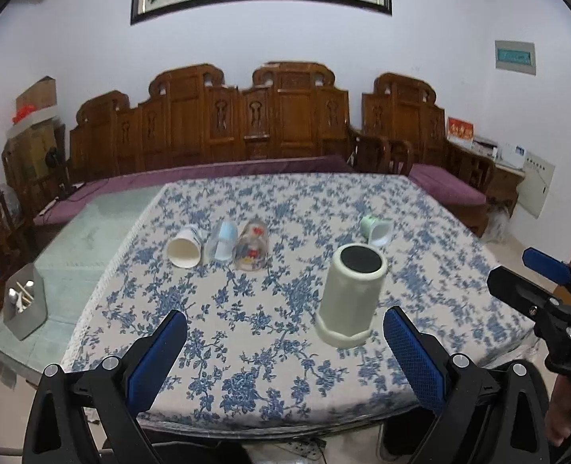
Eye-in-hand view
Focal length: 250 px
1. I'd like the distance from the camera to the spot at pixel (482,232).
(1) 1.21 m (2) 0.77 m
1
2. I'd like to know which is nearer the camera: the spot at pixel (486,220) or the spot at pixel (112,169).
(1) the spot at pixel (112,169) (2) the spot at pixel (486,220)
2
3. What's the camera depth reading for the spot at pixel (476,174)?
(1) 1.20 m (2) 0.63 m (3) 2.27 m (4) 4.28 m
1
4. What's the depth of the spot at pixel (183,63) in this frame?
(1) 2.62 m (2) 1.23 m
2
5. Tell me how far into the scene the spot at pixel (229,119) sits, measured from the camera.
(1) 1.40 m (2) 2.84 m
1
